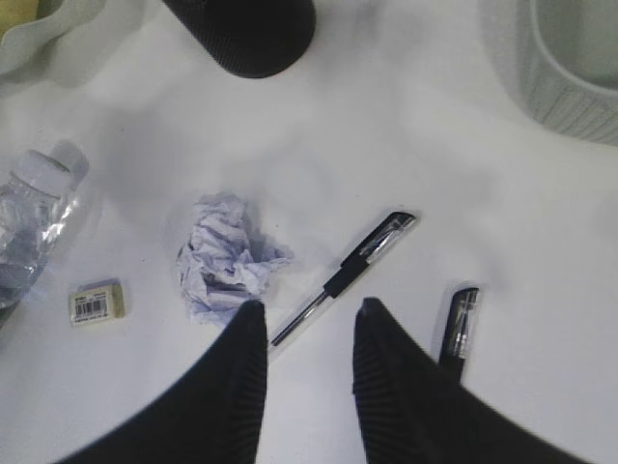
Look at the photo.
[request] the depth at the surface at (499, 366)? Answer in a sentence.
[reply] From the lens, the surface at (499, 366) is about 25.7 cm away.
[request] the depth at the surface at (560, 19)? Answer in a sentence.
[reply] From the lens, the surface at (560, 19) is about 27.9 cm away.
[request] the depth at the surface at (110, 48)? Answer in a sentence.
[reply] From the lens, the surface at (110, 48) is about 35.2 cm away.
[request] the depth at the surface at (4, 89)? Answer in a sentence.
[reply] From the lens, the surface at (4, 89) is about 36.7 cm away.
